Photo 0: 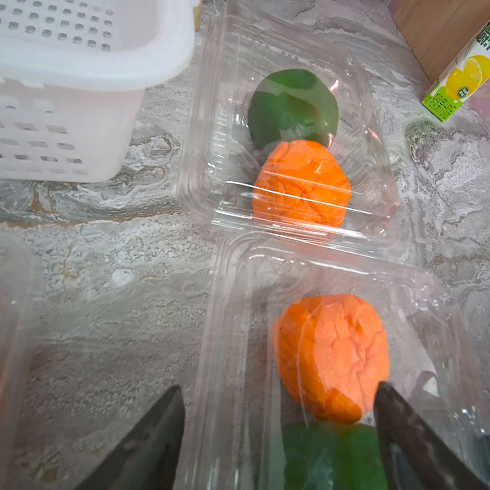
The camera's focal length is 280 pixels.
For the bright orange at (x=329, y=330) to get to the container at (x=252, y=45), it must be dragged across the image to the left.
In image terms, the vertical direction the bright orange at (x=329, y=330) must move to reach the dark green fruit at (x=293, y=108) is up.
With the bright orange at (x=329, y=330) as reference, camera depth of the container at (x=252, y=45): farther.
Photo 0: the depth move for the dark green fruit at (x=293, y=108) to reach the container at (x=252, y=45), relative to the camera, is farther
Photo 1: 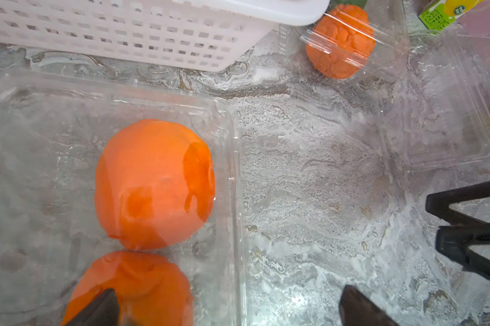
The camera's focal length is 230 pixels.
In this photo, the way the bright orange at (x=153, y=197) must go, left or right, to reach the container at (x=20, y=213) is left.
